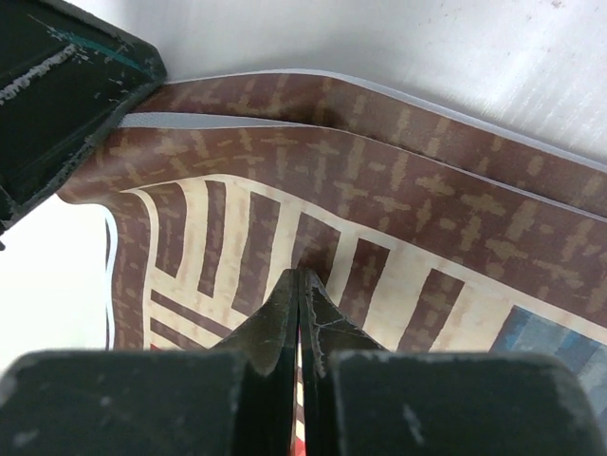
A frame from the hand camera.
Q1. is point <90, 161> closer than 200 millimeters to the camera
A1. yes

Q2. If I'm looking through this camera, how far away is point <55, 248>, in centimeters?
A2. 22.0 centimeters

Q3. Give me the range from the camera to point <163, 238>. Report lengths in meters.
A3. 0.176 meters

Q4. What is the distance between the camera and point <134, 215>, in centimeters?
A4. 17.8 centimeters

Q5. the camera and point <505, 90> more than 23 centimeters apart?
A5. no

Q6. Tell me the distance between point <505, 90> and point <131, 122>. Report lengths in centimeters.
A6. 11.1 centimeters

